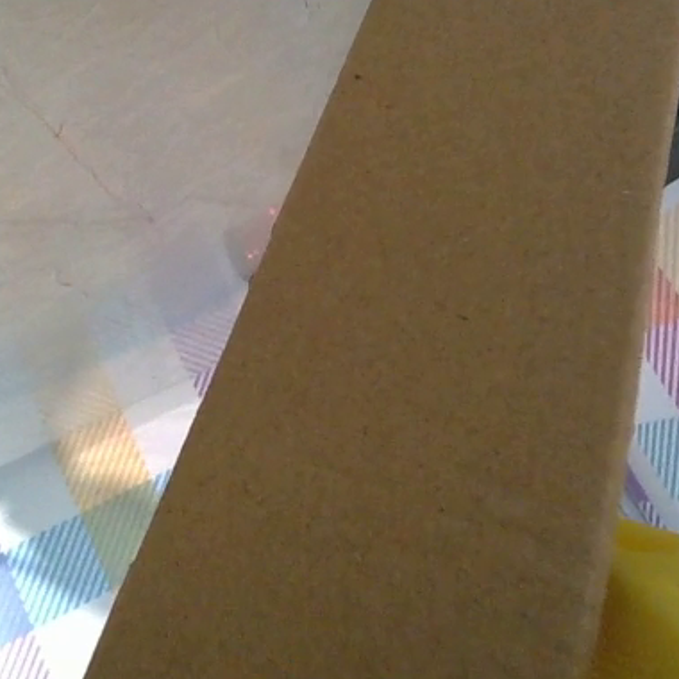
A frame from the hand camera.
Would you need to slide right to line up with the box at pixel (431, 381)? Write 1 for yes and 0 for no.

1

